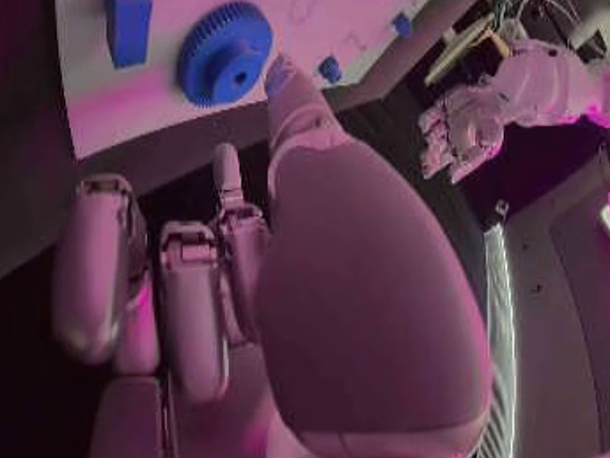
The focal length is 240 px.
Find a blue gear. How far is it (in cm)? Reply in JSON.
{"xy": [226, 52], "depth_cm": 11.4}
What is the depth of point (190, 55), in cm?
10.8
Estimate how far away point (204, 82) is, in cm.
12.2
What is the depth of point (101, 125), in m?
0.109
